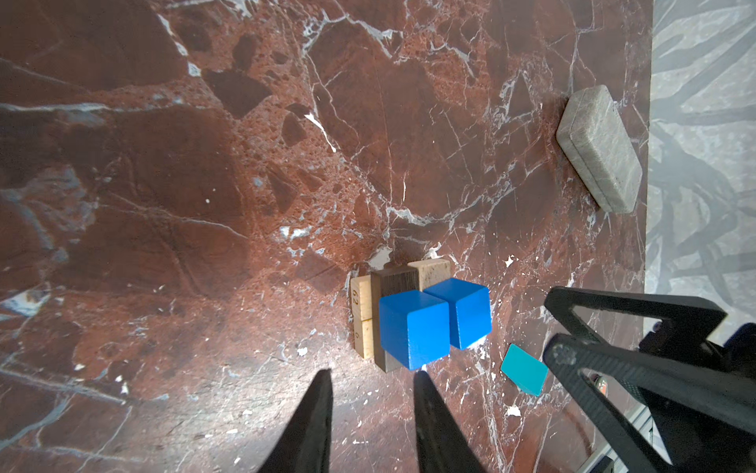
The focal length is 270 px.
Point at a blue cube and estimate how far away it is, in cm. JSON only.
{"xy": [413, 314], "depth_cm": 14.0}
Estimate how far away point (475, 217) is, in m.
0.248
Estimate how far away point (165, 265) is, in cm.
13.4
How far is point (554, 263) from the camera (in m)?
0.324
